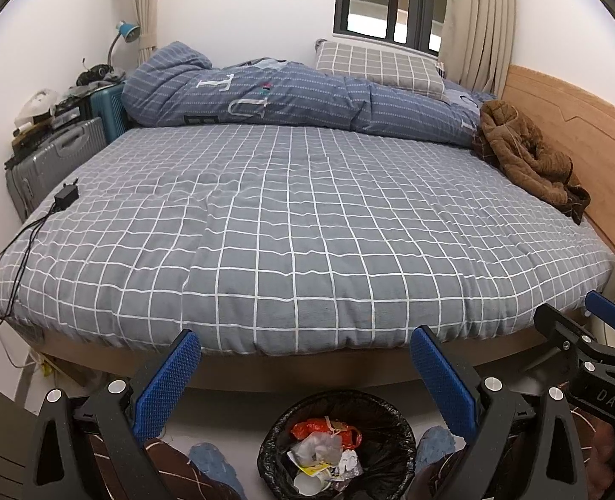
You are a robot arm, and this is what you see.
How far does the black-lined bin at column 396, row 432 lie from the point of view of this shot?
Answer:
400 mm
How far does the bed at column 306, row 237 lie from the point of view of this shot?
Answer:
390 mm
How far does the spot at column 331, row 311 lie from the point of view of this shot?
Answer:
307 mm
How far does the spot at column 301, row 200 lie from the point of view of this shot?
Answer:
476 mm
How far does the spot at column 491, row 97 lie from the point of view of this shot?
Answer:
1076 mm
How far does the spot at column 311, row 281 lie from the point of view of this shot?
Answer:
324 mm
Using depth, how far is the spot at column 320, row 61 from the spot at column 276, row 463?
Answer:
1404 mm
